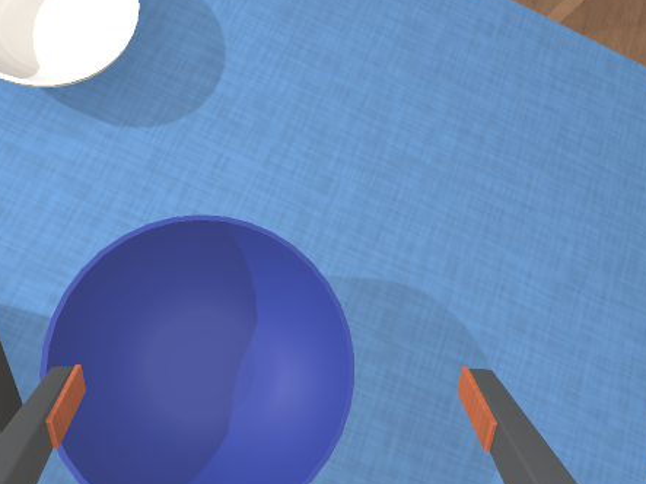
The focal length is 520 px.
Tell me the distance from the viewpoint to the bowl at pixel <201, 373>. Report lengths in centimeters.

31.4cm

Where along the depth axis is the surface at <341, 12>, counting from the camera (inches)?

16.1in

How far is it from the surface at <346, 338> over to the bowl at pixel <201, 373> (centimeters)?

9.4cm

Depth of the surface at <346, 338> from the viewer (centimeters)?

29.2cm

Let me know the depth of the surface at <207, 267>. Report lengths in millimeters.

316mm

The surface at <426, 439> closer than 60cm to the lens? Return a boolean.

true

